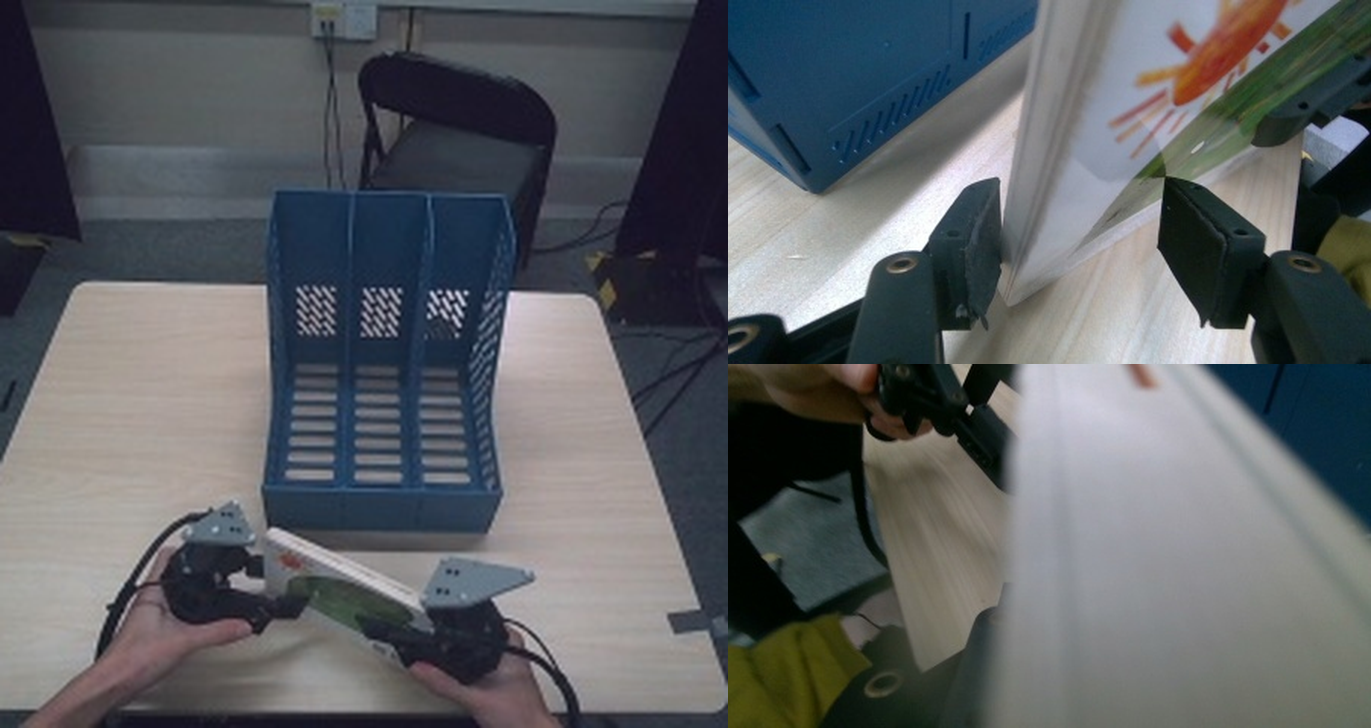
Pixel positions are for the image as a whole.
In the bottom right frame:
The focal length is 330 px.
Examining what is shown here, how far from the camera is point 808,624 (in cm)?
27.6

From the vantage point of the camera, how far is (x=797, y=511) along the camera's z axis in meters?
1.553

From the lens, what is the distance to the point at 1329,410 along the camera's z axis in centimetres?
12.5

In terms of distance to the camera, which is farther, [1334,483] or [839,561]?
[839,561]

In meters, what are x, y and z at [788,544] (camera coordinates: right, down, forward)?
(-1.121, -0.008, 1.404)

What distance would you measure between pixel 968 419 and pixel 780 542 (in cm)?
170.9

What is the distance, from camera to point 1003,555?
0.627 feet

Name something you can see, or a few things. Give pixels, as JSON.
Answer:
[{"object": "blurred white book", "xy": [1183, 561]}]

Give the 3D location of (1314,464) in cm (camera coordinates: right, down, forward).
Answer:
(11.3, -3.4, 13.9)

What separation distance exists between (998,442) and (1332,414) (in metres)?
0.129

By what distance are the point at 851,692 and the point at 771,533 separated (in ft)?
6.143

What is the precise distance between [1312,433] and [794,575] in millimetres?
1584

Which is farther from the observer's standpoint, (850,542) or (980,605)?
(850,542)

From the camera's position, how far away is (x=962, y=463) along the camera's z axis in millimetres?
264

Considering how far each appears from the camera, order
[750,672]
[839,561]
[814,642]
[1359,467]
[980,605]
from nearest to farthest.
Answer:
1. [1359,467]
2. [980,605]
3. [750,672]
4. [814,642]
5. [839,561]

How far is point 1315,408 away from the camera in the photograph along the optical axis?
0.129 metres

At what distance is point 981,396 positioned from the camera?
0.194 meters

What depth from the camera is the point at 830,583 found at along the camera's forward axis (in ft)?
3.977
